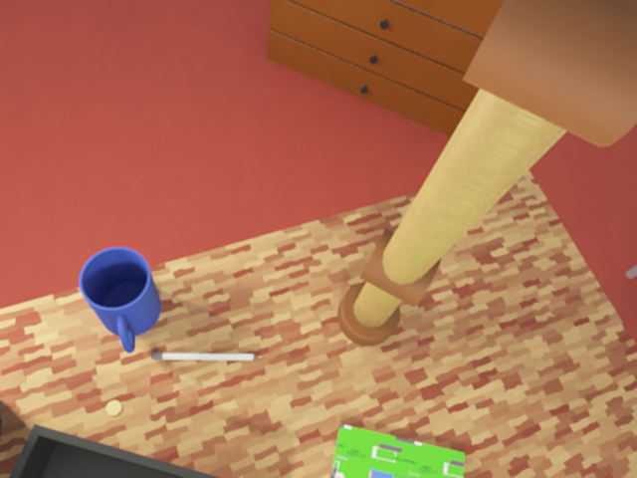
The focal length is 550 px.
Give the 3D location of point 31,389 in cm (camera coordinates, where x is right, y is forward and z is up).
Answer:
(-36.1, 69.5, -19.0)

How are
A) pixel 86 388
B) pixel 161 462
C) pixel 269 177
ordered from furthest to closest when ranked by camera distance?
pixel 269 177 → pixel 86 388 → pixel 161 462

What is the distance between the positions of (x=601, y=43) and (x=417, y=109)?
71.93 inches

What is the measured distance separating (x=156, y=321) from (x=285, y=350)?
7.07 inches

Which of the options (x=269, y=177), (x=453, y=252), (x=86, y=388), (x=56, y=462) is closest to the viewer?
(x=56, y=462)

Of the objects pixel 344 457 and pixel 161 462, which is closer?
pixel 161 462

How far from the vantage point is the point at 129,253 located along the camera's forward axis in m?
0.682

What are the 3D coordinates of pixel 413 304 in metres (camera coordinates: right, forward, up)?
(0.106, 0.615, -0.073)

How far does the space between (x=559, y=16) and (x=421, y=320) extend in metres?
0.628

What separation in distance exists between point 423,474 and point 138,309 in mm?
412

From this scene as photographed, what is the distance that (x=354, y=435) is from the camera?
27.95 inches

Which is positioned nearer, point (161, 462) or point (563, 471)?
point (161, 462)

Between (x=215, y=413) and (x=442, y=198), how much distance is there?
18.47 inches

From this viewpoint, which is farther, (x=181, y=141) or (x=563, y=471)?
(x=181, y=141)

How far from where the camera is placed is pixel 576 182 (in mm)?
2025

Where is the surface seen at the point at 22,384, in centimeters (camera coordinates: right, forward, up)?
(-37.3, 69.6, -18.4)

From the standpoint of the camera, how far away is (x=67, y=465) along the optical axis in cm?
66.1

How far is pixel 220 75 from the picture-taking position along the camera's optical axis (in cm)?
202.4

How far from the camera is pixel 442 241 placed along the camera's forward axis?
448 mm

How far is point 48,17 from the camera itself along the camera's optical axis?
203.6 cm

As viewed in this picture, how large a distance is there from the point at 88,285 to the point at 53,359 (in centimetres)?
12.1

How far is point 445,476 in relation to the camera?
0.703 m

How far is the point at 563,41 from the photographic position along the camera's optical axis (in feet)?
0.715
